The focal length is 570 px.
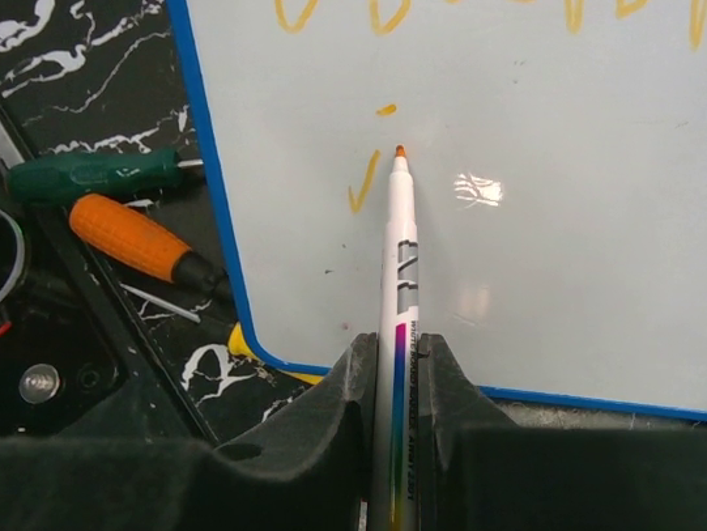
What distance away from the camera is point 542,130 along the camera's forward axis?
17.1cm

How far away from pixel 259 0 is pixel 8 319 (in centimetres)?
23.6

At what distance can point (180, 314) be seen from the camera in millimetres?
301

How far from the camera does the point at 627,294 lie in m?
0.202

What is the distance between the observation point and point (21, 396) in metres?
0.306

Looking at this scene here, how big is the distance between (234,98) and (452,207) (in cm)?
7.9

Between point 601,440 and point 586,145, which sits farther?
point 586,145

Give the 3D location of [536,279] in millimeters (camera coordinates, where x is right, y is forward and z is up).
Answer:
(69, 206, -5)

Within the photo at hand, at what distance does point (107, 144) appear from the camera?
346mm

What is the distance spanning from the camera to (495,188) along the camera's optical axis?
0.614ft

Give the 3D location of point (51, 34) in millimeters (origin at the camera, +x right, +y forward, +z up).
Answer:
(-183, 377, 142)

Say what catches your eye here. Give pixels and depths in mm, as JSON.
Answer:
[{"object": "green-handled screwdriver", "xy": [90, 177], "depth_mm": 313}, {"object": "whiteboard", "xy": [659, 260], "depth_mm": 190}, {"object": "orange-handled screwdriver", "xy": [133, 241], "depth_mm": 298}]

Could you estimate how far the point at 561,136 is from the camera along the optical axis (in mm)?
171

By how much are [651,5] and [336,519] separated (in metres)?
0.154

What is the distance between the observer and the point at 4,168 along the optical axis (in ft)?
1.149

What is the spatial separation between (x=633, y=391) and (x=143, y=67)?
0.326 metres

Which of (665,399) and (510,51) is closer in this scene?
(510,51)

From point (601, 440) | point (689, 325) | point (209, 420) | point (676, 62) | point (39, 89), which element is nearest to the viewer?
point (601, 440)
